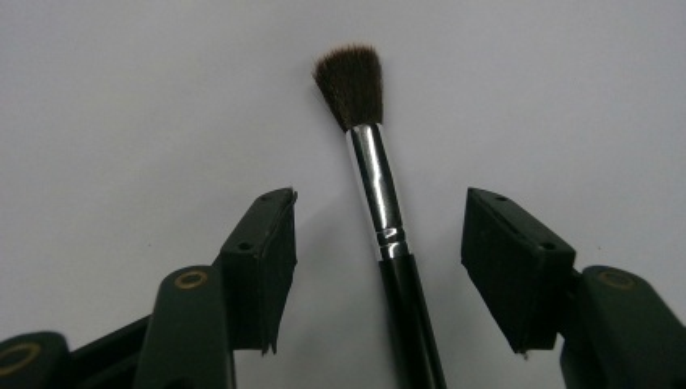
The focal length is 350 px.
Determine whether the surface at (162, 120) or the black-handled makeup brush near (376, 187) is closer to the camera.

black-handled makeup brush near (376, 187)

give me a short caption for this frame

A brush lies on a plain pale surface between two open gripper jaws.

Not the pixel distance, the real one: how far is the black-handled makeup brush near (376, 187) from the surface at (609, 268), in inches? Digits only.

2.6

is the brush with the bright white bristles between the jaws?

There's a brush between the jaws, but its bristles are dark brown, not white.

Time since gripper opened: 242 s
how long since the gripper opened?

242 s

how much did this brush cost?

Can't tell from the photo.

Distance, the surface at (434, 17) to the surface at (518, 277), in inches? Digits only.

4.5

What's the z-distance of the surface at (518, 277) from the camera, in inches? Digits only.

2.8

